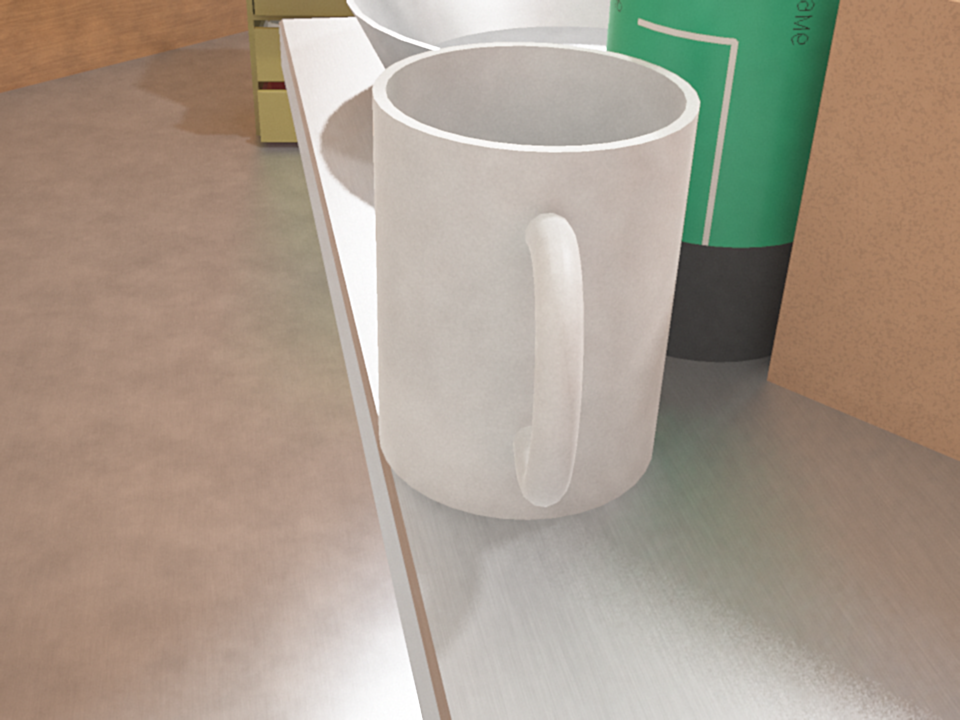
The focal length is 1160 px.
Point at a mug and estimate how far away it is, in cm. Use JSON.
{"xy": [483, 275], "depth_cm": 25.9}
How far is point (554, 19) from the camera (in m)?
0.66
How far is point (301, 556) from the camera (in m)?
1.27
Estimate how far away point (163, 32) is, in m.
2.74
